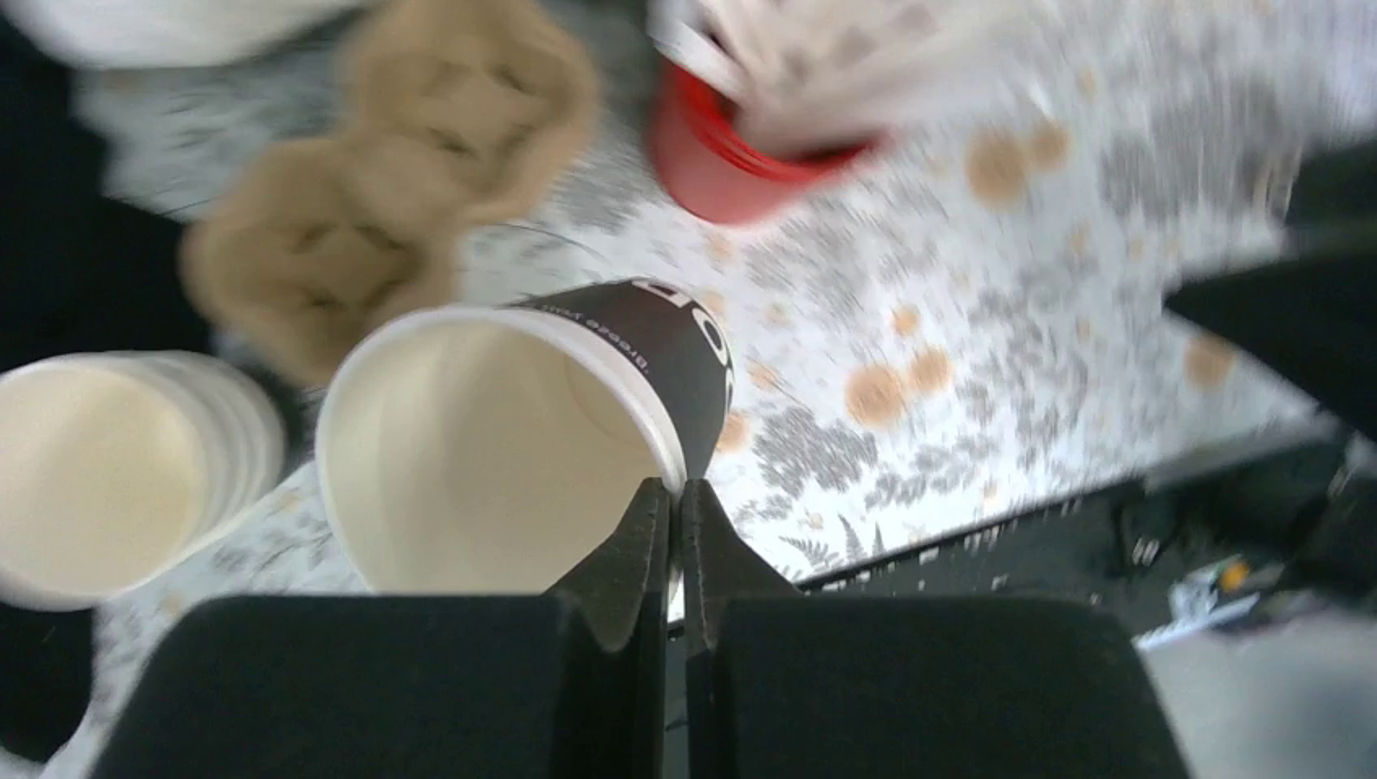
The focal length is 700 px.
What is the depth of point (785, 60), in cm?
29.8
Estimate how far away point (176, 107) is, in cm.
38.1
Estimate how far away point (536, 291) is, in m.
0.424
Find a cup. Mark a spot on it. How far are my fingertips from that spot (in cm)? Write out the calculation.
Where the fingertips would meet: pixel (681, 485), depth ≈ 14.9 cm
Cup: pixel (140, 430), depth ≈ 26.5 cm
Forward = object depth - fingertip depth = 26.5 - 14.9 = 11.6 cm
Right of the fingertips ≈ -20.9 cm
Down from the fingertips ≈ -0.6 cm
Straight-line distance = sqrt(forward^2 + right^2 + down^2) = sqrt(11.6^2 + (-20.9)^2 + (-0.6)^2) = 23.9 cm
